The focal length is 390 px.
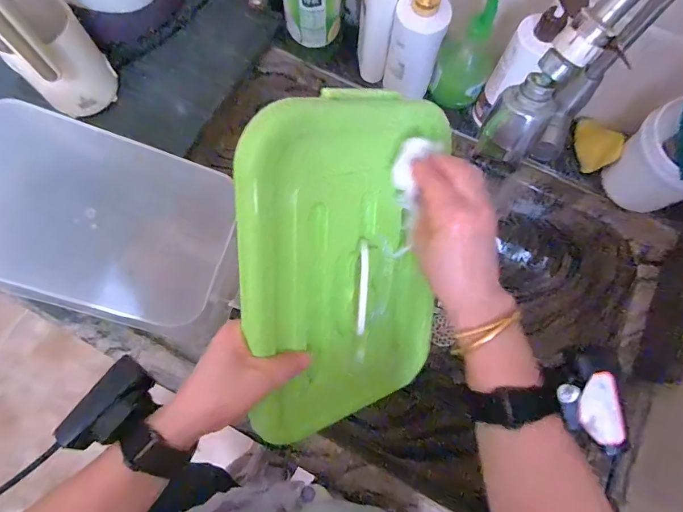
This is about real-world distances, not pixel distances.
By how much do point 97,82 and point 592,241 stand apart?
0.810m

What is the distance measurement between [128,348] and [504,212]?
2.045 feet

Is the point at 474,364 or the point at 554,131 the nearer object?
the point at 474,364

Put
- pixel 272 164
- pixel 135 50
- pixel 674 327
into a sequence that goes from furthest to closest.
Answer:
pixel 135 50
pixel 674 327
pixel 272 164

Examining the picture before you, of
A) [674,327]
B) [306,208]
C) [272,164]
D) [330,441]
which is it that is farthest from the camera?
[674,327]

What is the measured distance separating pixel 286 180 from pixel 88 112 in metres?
0.502

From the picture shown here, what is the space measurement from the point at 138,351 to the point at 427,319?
0.385 m

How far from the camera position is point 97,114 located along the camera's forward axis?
60.8 cm

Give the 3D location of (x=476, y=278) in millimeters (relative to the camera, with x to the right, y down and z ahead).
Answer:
(106, 18, 307)

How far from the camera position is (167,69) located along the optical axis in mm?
659

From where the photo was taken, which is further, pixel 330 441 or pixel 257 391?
pixel 330 441

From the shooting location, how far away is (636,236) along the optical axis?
0.613 m

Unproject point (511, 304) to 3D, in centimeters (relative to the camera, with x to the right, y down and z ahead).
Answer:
(13.5, 3.9, 31.4)

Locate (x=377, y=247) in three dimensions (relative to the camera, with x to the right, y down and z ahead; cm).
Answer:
(3.4, -0.7, 36.9)

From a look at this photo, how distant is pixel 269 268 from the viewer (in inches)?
11.58

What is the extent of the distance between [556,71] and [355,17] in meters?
0.418

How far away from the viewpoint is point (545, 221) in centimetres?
67.9

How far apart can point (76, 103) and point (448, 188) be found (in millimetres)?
571

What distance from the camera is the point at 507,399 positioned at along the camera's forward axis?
289 mm

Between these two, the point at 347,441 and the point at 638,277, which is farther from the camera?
the point at 638,277

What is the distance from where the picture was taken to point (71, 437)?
0.279 meters

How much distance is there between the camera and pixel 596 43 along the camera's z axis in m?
0.276

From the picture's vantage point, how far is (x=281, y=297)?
1.018 feet
